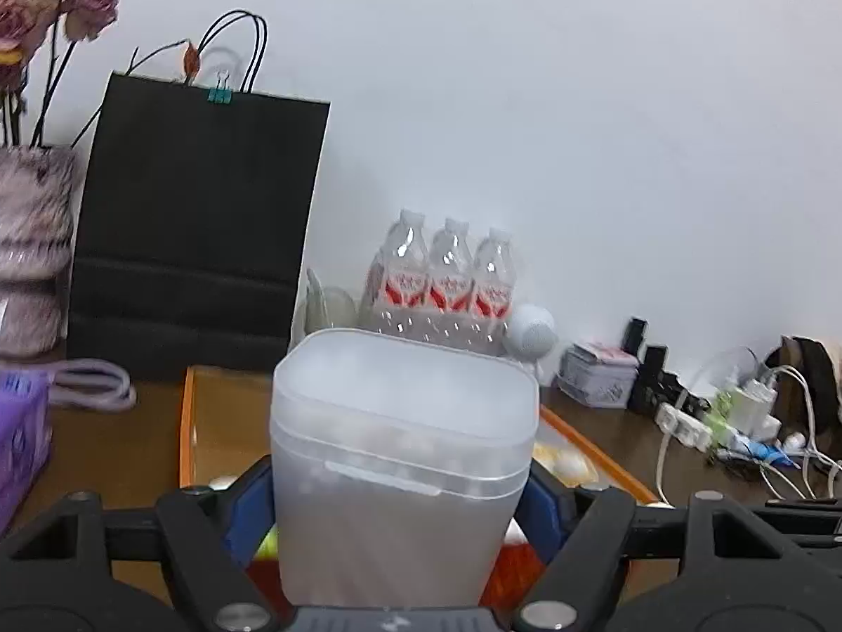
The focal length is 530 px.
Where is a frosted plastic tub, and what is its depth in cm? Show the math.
Location: (401, 448)
Endpoints: (273, 466), (527, 472)
Apparent size = √((527 − 273)² + (472 − 466)²) = 254 px
Physical size ≈ 5.5 cm
Distance = focal length × physical size / apparent size = 530 × 5.5 / 254 = 11.5 cm
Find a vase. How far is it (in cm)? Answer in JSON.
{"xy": [22, 211], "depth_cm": 43.6}
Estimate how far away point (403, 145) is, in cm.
64.0
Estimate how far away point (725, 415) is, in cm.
67.1
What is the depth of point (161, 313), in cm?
51.4
